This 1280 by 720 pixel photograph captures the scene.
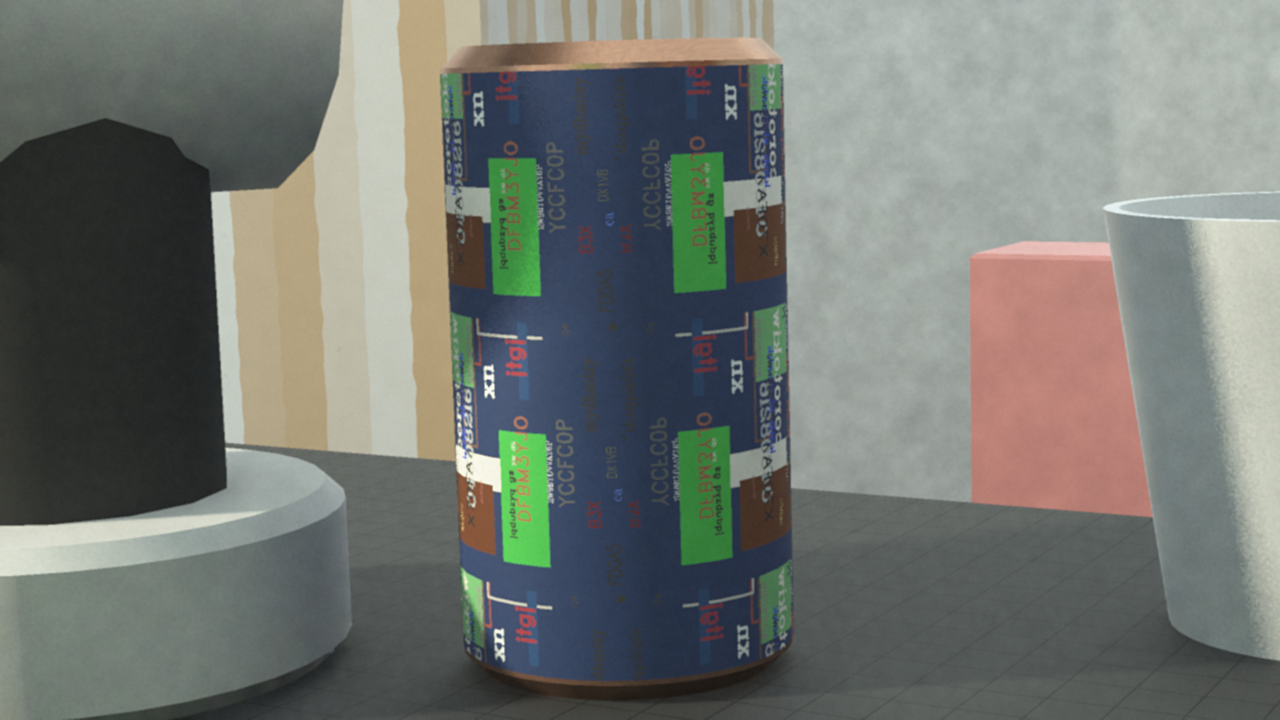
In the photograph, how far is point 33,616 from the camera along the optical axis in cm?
37.3

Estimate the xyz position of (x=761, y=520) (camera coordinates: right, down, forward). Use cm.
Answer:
(2.3, 3.0, 39.6)

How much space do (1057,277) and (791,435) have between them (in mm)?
1887

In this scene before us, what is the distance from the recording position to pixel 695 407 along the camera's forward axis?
1.258 ft

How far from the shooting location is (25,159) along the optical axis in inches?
15.17

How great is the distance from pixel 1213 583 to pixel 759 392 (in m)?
0.100

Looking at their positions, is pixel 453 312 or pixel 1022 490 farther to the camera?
pixel 1022 490

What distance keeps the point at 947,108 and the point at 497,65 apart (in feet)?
10.814

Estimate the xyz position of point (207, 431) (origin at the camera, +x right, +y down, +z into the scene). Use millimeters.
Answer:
(-86, 14, 417)

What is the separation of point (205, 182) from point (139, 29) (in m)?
0.041

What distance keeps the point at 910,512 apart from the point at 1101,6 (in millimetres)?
3173

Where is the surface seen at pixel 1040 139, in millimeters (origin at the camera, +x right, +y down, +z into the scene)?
(689, -379, 3607)

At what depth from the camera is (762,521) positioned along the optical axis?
0.396 m

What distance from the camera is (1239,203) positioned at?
461 mm

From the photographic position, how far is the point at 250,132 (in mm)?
411

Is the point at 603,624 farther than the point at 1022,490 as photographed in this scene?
No

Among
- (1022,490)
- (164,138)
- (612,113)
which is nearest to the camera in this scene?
(612,113)

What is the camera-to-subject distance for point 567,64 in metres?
0.373

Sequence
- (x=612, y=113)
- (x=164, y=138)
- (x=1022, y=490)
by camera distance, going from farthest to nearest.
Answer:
(x=1022, y=490) > (x=164, y=138) > (x=612, y=113)

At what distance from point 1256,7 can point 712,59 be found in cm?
339.4

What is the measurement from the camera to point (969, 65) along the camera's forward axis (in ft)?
11.794

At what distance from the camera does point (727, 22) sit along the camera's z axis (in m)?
2.095

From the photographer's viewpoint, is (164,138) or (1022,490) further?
(1022,490)
